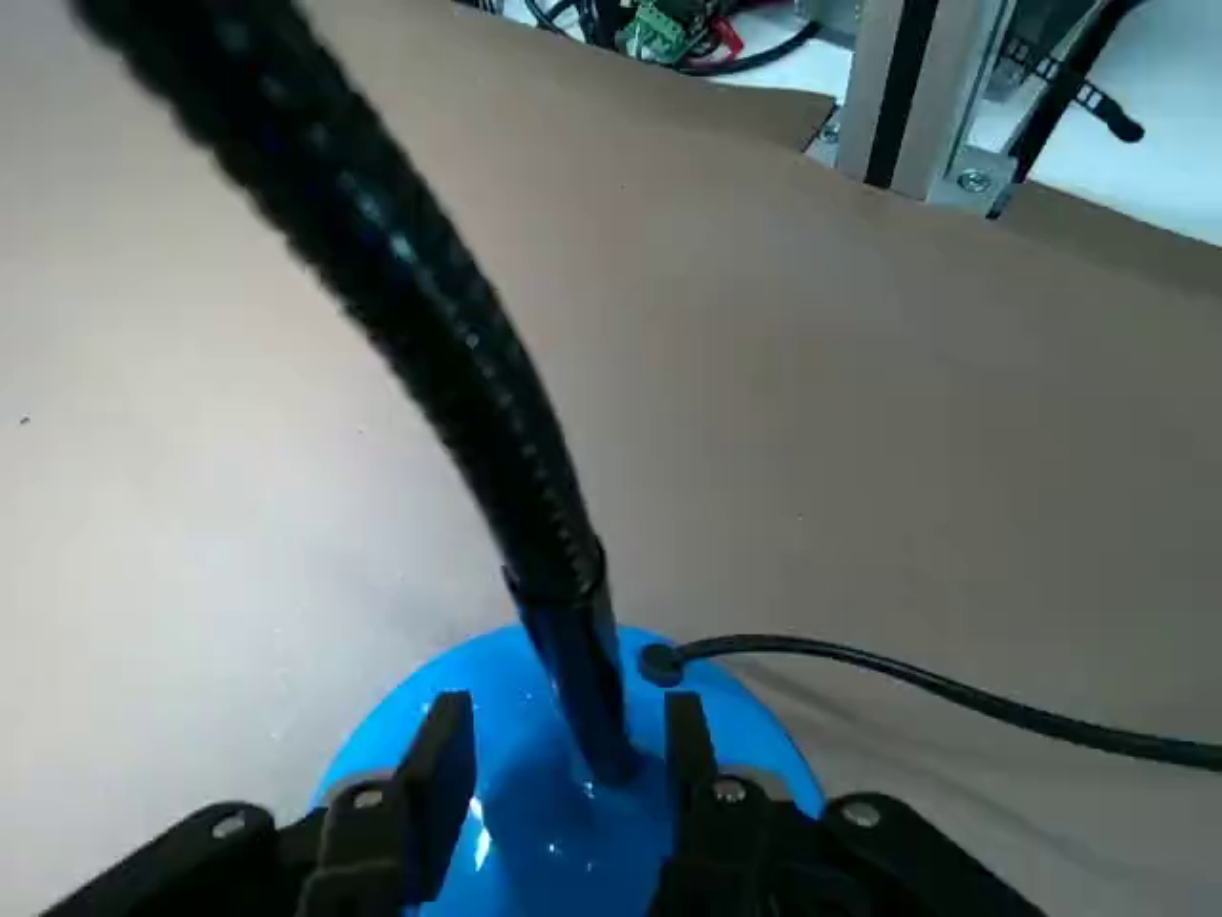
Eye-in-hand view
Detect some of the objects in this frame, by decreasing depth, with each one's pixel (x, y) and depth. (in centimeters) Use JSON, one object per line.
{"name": "green circuit connector", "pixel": [653, 37], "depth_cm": 35.9}
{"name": "blue desk lamp", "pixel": [569, 812], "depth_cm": 17.2}

